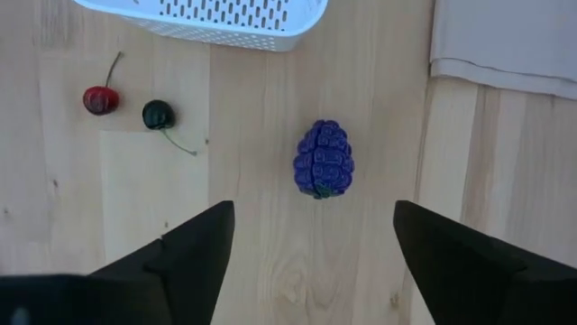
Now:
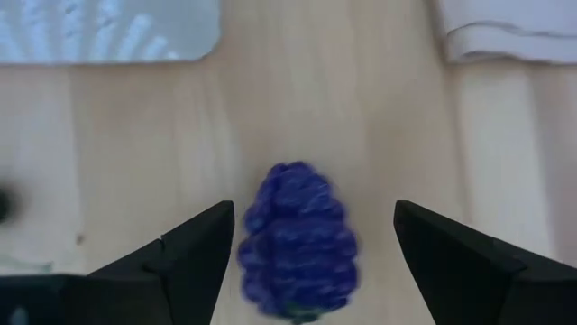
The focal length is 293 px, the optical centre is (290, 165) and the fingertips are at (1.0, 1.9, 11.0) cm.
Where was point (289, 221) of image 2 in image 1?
[323, 150]
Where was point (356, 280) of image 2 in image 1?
[350, 183]
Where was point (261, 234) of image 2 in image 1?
[308, 154]
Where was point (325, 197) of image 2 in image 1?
[342, 141]
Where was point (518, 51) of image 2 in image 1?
[471, 77]
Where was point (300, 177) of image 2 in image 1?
[332, 129]
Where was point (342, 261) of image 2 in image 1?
[345, 173]
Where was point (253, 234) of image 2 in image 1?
[303, 153]
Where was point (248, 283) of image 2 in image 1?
[297, 176]
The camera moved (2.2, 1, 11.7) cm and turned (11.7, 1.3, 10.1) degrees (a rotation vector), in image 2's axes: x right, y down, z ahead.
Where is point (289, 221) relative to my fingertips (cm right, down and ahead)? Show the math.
In image 1: (323, 150)
Lens distortion: small
Without the rotation = (323, 150) rotated by (-11.7, -1.3, -10.1) degrees = (319, 205)
Shift in x = 319 - 289 = 30 px
Pixels from centre = 319 - 290 = 29 px
Depth = (focal length * move right - pixels from centre * move ahead) / shift = (293 * 2.2 - 29 * 11.7) / 30 = (644.6 - 339.3) / 30 = 305.3 / 30 = 10.2 cm
Right of the camera = (x - centre x) * depth / focal length = (289 - 290) * 10.2 / 293 = 0.0 cm
Down from the camera = (y - centre y) * depth / focal length = (221 - 165) * 10.2 / 293 = 1.9 cm
Offset = (right, down, depth) - fingertips = (0.0, 1.9, 10.2) - (1.0, 1.9, 11.0) = (-1.0, 0.0, -0.8) cm
Between the fingers? yes
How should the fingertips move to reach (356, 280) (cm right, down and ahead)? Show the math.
In image 1: (350, 183)
Lens distortion: small
Without the rotation = (350, 183) rotated by (-11.7, -1.3, -10.1) degrees = (352, 233)
Shift in y = 233 - 280 = -47 px
Pixels from centre = 233 - 165 = 68 px
Depth = (focal length * move down - pixels from centre * move ahead) / shift = (293 * 1 - 68 * 11.7) / (-47) = (293 - 795.6) / (-47) = -502.6 / (-47) = 10.7 cm
Right of the camera = (x - centre x) * depth / focal length = (356 - 290) * 10.7 / 293 = 2.4 cm
Down from the camera = (y - centre y) * depth / focal length = (280 - 165) * 10.7 / 293 = 4.2 cm
Offset = (right, down, depth) - fingertips = (2.4, 4.2, 10.7) - (1.0, 1.9, 11.0) = (1.4, 2.3, -0.3) cm
Between the fingers? no
